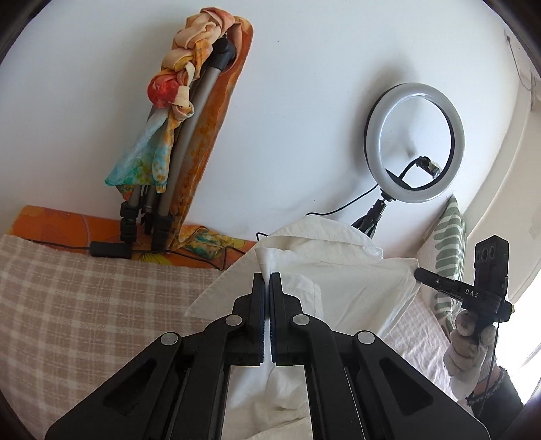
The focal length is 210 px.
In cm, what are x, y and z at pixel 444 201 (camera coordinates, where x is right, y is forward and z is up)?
(73.8, 62.6, 9.7)

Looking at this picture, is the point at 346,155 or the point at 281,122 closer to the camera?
the point at 281,122

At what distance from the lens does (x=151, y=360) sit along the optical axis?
0.05 meters

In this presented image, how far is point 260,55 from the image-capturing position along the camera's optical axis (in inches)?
7.81

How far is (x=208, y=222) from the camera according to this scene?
35.1cm

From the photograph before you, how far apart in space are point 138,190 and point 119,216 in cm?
10.8

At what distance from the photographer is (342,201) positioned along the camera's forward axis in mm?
425

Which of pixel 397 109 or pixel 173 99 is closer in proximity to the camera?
pixel 173 99

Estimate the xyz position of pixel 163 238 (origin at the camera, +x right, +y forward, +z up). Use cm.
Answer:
(-14.7, 26.7, -2.0)

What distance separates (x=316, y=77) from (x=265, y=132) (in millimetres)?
114

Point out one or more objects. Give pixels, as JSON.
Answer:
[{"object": "checked blanket", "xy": [85, 288]}, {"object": "white shirt", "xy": [338, 271]}]

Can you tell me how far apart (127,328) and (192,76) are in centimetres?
26.9

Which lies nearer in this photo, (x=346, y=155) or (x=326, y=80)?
(x=326, y=80)

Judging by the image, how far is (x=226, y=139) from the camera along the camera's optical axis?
26.6 centimetres

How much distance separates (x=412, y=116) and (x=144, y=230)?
0.56 m

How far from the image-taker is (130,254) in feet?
0.82

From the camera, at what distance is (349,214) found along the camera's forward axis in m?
0.46

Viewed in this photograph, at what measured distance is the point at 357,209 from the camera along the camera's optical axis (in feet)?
1.50
